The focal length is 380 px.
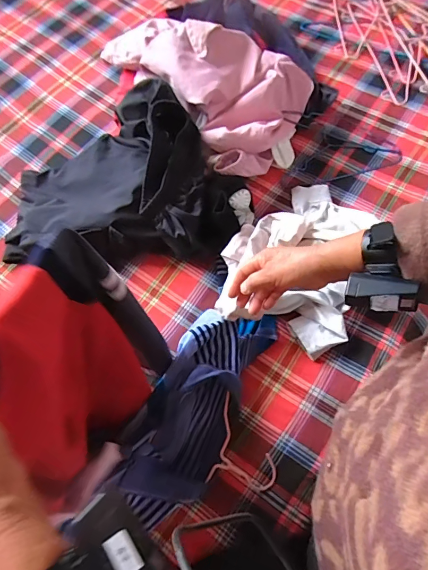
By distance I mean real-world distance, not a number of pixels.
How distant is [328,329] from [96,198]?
0.510 m

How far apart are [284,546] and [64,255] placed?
53.2 centimetres

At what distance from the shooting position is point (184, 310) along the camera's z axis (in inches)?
29.32

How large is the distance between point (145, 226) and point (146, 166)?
4.57 inches

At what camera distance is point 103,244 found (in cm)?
75.5

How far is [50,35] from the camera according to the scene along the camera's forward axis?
105.1 centimetres

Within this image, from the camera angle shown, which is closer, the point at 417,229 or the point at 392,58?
the point at 417,229

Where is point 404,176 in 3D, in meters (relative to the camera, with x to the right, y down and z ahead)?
(0.421, -0.240, 0.840)

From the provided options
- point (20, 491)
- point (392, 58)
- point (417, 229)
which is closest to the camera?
point (20, 491)

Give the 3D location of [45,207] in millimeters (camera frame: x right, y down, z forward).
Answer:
(-339, -156, 767)

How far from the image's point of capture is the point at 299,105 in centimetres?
85.3

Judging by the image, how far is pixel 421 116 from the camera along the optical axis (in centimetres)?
90.8

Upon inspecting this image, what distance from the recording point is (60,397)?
1.337ft

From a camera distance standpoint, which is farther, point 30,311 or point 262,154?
point 262,154

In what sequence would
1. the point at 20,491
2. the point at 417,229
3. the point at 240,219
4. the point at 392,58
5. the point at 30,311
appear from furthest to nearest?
the point at 392,58, the point at 240,219, the point at 417,229, the point at 30,311, the point at 20,491

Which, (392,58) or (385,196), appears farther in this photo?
(392,58)

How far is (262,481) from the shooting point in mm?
614

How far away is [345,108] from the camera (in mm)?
926

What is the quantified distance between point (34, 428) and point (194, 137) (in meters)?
0.619

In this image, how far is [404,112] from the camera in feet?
3.011

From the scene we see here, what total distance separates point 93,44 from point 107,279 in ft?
2.908

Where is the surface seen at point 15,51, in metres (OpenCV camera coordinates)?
(-0.539, -0.632, 1.030)

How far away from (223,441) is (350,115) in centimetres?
78.8
